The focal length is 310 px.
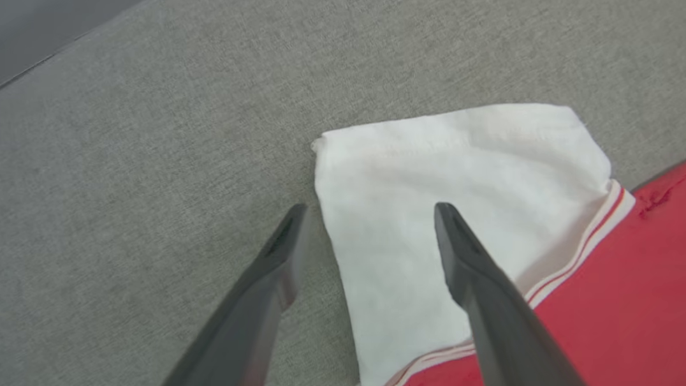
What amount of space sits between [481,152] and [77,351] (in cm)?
21.4

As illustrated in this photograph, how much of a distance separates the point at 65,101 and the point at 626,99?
28.3cm

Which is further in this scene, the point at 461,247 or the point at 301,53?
the point at 301,53

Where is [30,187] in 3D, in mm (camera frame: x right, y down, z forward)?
(-149, -3, 149)

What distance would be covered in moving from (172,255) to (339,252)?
7.7 cm

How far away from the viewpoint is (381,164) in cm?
14.5

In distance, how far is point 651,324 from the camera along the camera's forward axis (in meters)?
0.153

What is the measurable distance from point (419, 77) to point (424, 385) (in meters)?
0.149

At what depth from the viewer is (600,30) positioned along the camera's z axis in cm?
15.0

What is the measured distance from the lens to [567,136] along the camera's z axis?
14.1 centimetres

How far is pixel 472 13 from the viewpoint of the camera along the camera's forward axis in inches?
5.92

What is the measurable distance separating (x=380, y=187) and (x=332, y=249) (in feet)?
0.122

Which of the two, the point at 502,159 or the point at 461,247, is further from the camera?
the point at 502,159

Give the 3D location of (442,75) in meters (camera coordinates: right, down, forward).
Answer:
(0.049, -0.058, 0.149)

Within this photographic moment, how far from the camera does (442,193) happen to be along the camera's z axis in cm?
14.6

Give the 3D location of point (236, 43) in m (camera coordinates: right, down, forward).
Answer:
(-0.051, -0.072, 0.150)

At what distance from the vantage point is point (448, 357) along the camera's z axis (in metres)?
0.142

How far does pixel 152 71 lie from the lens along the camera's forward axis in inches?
5.94

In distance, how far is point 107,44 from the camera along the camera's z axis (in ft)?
0.503

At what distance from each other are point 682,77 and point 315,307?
23.1 centimetres
